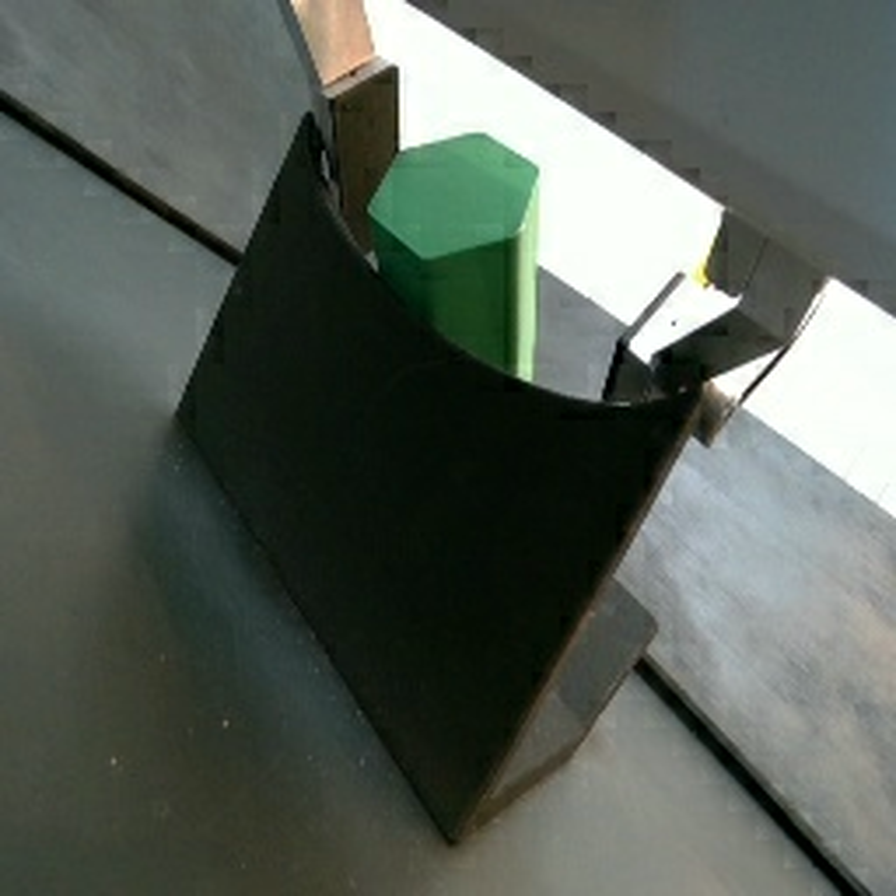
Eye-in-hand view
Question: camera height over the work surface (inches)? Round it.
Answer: 2 in

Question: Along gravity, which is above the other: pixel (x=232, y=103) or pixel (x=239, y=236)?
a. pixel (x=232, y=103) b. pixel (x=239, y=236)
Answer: a

